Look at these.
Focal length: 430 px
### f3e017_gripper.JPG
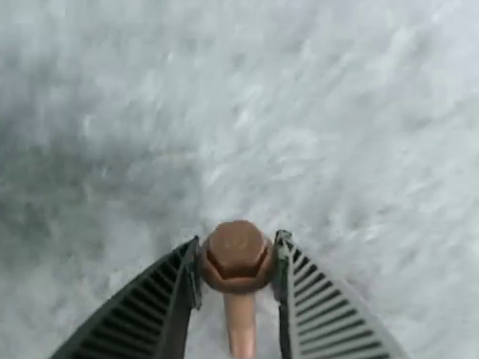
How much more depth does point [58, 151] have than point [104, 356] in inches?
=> 3
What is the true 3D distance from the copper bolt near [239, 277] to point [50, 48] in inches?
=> 4
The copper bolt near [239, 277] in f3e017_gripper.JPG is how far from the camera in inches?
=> 5
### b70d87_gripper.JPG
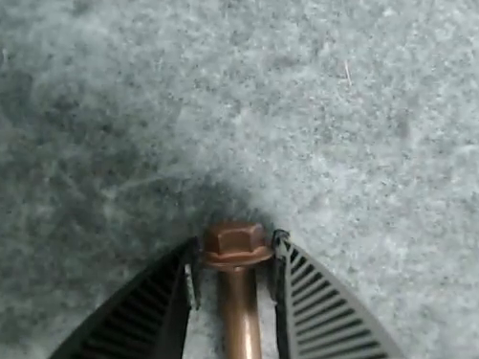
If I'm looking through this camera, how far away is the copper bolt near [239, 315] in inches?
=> 4
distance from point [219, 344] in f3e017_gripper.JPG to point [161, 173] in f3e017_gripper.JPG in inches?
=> 3
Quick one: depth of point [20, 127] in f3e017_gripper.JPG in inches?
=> 6
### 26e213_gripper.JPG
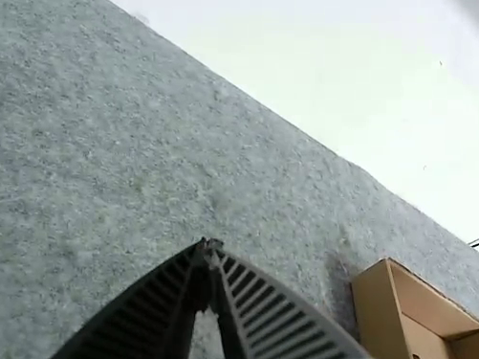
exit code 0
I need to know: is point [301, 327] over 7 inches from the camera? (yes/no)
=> No.
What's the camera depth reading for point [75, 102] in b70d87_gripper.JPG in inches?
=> 4
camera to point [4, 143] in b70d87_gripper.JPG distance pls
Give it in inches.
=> 4
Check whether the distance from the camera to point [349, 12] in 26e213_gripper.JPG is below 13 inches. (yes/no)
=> No.
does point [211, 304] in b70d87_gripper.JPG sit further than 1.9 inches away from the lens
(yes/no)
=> Yes.
